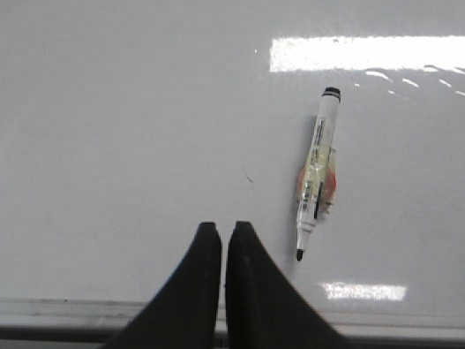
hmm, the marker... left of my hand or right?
right
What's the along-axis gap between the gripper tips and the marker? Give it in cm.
18.7
